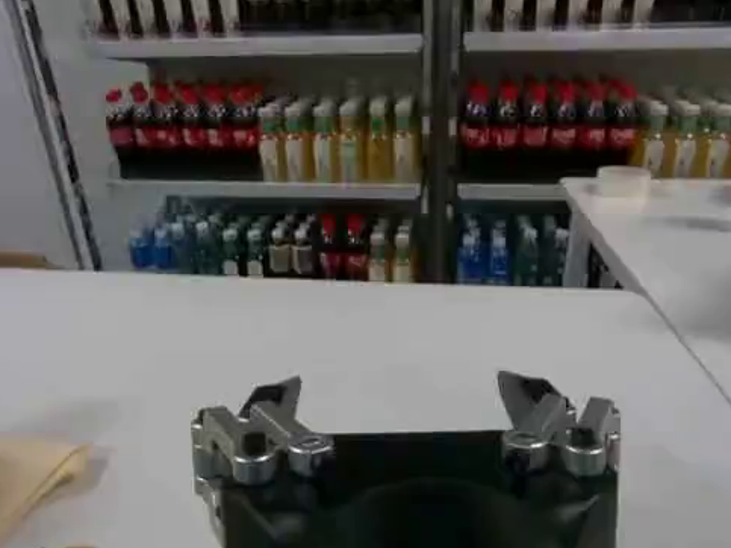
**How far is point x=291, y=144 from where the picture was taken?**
53.2 inches

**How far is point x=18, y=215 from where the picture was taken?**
90.8 inches

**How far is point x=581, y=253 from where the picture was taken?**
43.2 inches

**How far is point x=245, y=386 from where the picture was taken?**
17.2 inches

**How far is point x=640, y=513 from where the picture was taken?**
11.8 inches

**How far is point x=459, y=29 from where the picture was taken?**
43.5 inches

